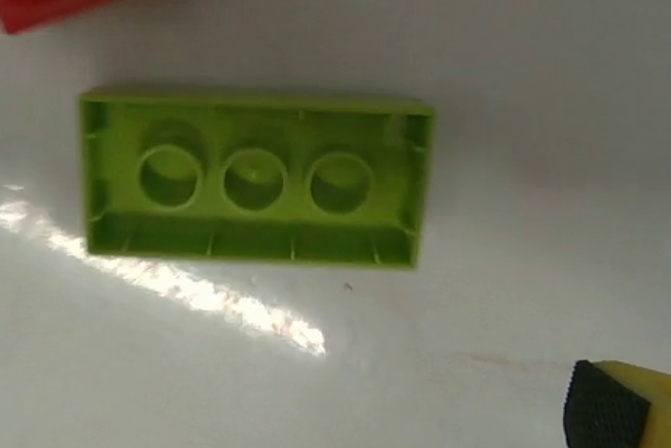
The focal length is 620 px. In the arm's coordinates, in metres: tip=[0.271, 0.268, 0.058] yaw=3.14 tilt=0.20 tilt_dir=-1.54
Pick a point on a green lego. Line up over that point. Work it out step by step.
Green lego: at (255, 179)
Where the gripper would land: (267, 270)
Gap right in the image ≈ -0.002 m
Gap up in the image ≈ 0.024 m
Image right, in the arm's axes = (cos(yaw), sin(yaw)) = (cos(3.14), sin(3.14)) = (-1.000, 0.002)
Image up, in the arm's axes = (-sin(yaw), cos(yaw)) = (-0.002, -1.000)
Move = gap right × image right + gap up × image up = -0.002 × (-1.000, 0.002) + 0.024 × (-0.002, -1.000) = (0.002, -0.024) m
New position = tip + move = (0.271, 0.268) + (0.002, -0.024) = (0.273, 0.244) m
Distance to move = √(0.002² + (-0.024)²) = 0.024 m
Lined up before the move (within 0.02 m)? 0.024 ≥ 0.02, so no
